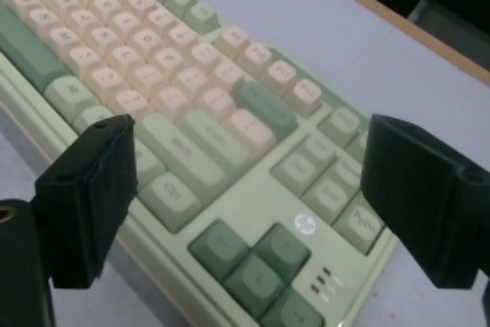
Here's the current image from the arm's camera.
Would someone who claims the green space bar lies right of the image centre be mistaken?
yes
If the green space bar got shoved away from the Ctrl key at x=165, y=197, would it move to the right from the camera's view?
no
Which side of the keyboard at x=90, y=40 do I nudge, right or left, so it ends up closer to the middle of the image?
left
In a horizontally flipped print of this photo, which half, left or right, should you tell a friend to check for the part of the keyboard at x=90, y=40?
right
